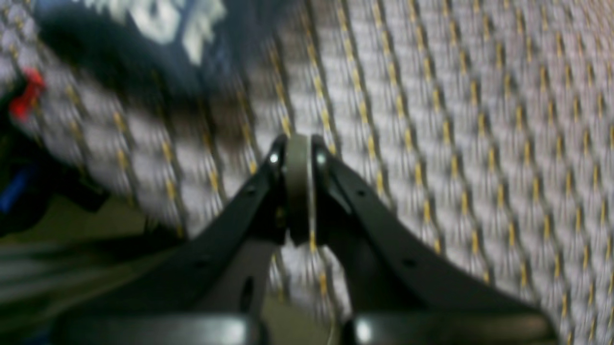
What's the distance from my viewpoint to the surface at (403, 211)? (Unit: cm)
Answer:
The camera is 17.5cm from the surface at (403, 211).
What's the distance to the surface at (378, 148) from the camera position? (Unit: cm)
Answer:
That's 18.1cm.
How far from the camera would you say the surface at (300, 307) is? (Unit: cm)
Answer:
It's about 16.2cm away.
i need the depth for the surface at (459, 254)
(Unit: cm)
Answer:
Depth: 17.3cm.
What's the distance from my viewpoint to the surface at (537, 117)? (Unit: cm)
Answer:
Depth: 19.5cm.
